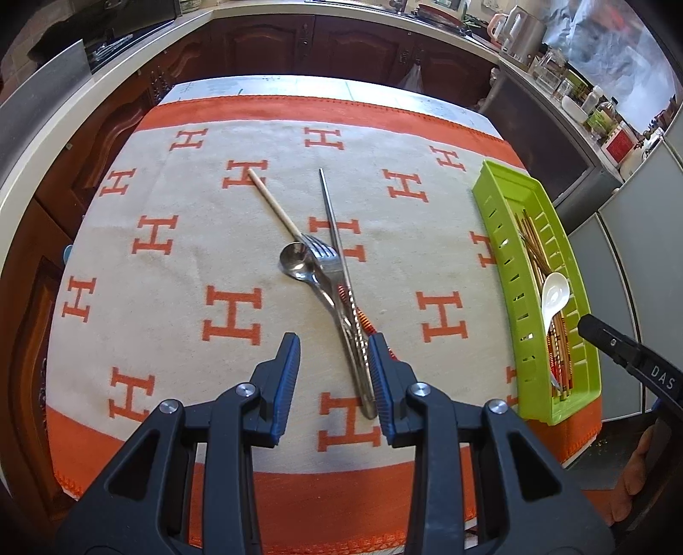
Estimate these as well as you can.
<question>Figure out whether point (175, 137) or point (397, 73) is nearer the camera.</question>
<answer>That's point (175, 137).</answer>
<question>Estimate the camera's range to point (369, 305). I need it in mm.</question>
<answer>About 208 millimeters.</answer>
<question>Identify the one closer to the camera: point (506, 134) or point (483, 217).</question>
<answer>It's point (483, 217).</answer>
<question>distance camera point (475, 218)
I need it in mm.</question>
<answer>It's about 275 millimeters away.</answer>
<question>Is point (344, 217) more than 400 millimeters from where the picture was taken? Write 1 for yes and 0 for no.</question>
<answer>0</answer>
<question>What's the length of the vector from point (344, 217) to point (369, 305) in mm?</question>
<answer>Approximately 87 millimeters.</answer>
